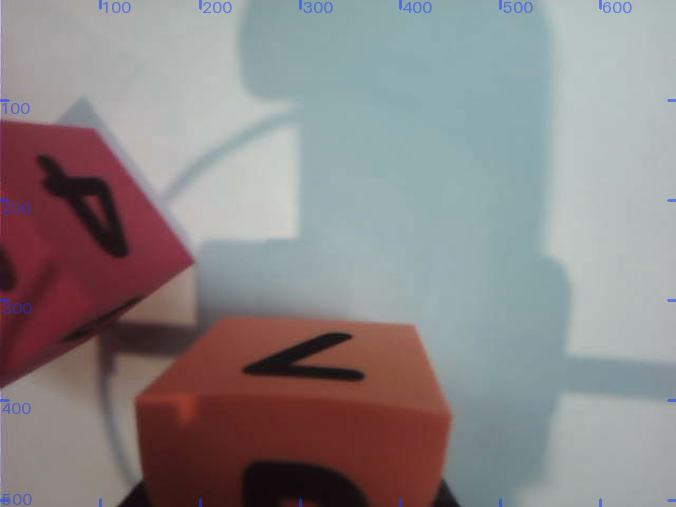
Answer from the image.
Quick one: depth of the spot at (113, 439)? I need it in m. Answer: About 0.171 m
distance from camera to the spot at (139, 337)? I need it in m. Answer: About 0.162 m
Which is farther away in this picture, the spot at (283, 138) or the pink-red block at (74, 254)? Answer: The spot at (283, 138)
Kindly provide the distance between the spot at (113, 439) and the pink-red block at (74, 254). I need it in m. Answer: About 0.093 m
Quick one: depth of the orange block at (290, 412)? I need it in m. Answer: About 0.075 m
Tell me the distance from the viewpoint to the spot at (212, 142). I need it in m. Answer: About 0.146 m
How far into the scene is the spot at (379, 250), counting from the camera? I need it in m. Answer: About 0.145 m
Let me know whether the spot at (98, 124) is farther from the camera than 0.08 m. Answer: Yes
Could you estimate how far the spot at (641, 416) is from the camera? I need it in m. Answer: About 0.142 m
